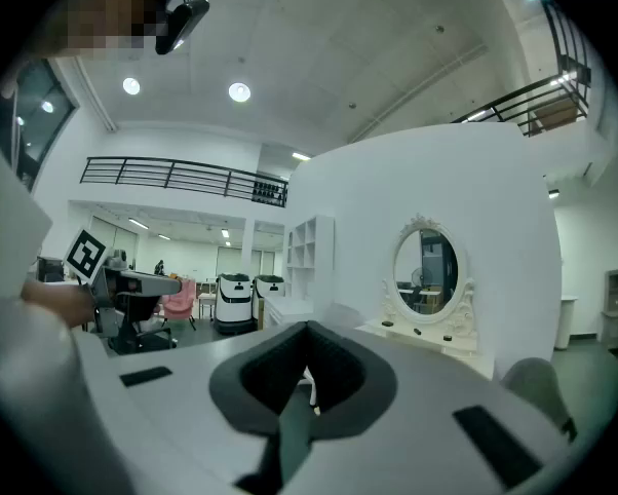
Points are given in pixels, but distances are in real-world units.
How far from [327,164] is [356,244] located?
1471 millimetres

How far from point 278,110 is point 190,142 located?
2.63 metres

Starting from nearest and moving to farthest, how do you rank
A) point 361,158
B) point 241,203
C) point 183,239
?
point 361,158 < point 241,203 < point 183,239

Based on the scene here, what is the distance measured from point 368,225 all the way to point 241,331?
2543 mm

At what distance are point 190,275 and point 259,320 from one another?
4.78 m

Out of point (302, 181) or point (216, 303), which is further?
point (302, 181)

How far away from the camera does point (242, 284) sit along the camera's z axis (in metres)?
2.53

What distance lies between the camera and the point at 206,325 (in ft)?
8.27

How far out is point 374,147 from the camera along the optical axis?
4.546 ft

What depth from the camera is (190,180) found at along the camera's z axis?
2958mm

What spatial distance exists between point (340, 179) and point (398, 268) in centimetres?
134.7

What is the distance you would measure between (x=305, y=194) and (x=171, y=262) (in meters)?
5.97

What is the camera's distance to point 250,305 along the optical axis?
269.8 cm

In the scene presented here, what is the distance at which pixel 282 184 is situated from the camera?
416.8cm

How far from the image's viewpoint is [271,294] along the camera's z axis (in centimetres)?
277.5

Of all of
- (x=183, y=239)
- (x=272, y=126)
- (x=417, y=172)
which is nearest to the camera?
(x=417, y=172)

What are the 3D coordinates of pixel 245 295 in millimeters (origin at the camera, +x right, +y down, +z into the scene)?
(-1127, 855, 2582)

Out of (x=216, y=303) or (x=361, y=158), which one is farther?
(x=216, y=303)

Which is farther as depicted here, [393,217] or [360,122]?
[360,122]

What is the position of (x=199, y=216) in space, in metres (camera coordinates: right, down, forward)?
(-2.628, -0.755, 3.223)

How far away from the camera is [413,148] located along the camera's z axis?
98.6 cm

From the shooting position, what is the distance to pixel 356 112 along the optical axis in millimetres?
3666

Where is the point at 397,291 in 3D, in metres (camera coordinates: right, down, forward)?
(0.654, 0.321, 1.028)
